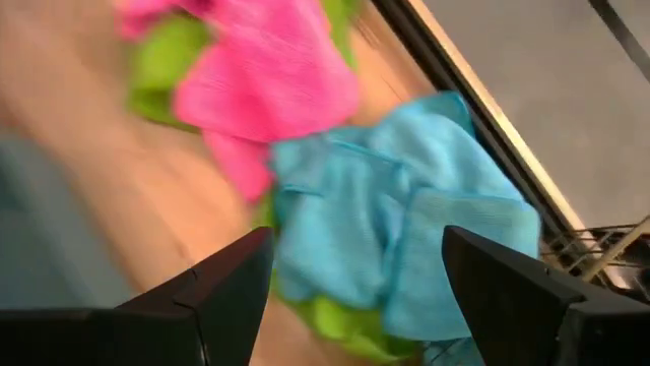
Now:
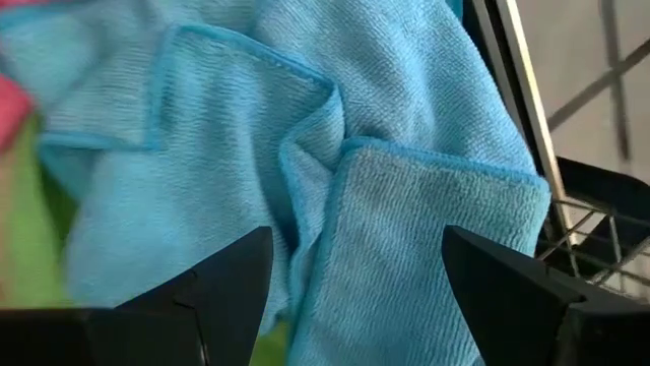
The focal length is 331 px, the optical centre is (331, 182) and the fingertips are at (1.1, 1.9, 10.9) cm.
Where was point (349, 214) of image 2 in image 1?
[414, 226]
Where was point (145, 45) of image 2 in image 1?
[321, 152]
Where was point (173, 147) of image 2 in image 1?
[329, 195]
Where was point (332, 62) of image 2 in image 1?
[402, 154]
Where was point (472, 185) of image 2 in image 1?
[481, 206]
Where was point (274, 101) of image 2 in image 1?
[373, 172]
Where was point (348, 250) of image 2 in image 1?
[416, 248]
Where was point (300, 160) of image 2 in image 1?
[388, 200]
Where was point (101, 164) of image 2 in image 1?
[300, 200]
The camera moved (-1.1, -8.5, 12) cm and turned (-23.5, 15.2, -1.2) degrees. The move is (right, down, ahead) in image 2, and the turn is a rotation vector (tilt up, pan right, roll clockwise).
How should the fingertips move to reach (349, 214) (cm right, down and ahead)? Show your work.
Match in image 1: (414, 226)
Lens distortion: small
Corrected for the turn = (414, 226) rotated by (23.5, -15.2, 1.2) degrees = (325, 88)
Parallax in y = 88 - 214 = -126 px
Pixels from centre = 88 - 182 = -94 px
Depth = (focal length * move down - pixels from centre * move ahead) / parallax = (331 * (-8.5) - (-94) * 12) / (-126) = (-2813.5 - (-1128)) / (-126) = -1685.5 / (-126) = 13.4 cm
Right of the camera = (x - centre x) * depth / focal length = (349 - 331) * 13.4 / 331 = 0.7 cm
Down from the camera = (y - centre y) * depth / focal length = (214 - 182) * 13.4 / 331 = 1.3 cm
From the fingertips = (right, down, depth) - fingertips = (0.7, 1.3, 13.4) - (1.1, 1.9, 10.9) = (-0.4, -0.6, 2.5) cm
Is that point where the fingertips would close? no
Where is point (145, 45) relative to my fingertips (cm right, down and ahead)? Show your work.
Match in image 1: (321, 152)
Lens distortion: small
Corrected for the turn = (321, 152) rotated by (23.5, -15.2, 1.2) degrees = (223, -7)
Parallax in x = 223 - 145 = 78 px
Pixels from centre = 223 - 331 = -108 px
Depth = (focal length * move right - pixels from centre * move ahead) / parallax = (331 * (-1.1) - (-108) * 12) / 78 = (-364.1 - (-1296)) / 78 = 931.9 / 78 = 11.9 cm
Right of the camera = (x - centre x) * depth / focal length = (145 - 331) * 11.9 / 331 = -6.7 cm
Down from the camera = (y - centre y) * depth / focal length = (45 - 182) * 11.9 / 331 = -4.9 cm
From the fingertips = (right, down, depth) - fingertips = (-6.7, -4.9, 11.9) - (1.1, 1.9, 10.9) = (-7.8, -6.8, 1.0) cm
Is that point where the fingertips would close? no
